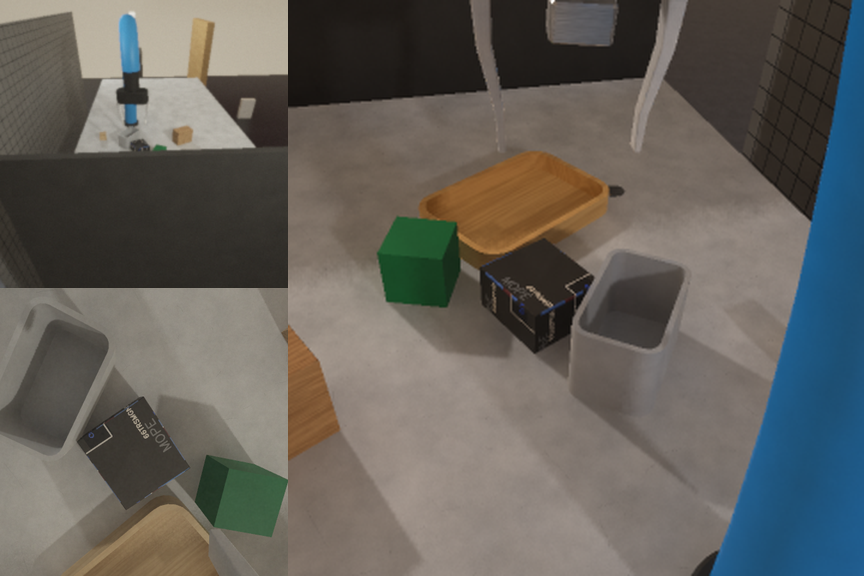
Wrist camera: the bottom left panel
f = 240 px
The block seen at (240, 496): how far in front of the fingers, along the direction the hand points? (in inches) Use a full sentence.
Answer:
In the pointing direction, the distance still to close between the jaws and the block seen at (240, 496) is 4 inches.
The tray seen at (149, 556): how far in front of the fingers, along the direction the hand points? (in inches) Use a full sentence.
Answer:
In the pointing direction, the distance still to close between the jaws and the tray seen at (149, 556) is 6 inches.
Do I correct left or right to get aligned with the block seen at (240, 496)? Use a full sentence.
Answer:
Relative to my fingers, the block seen at (240, 496) is on my right.
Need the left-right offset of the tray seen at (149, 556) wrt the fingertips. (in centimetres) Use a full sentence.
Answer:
Lining my fingers up with the tray seen at (149, 556) takes a sideways move of 4 centimetres right.
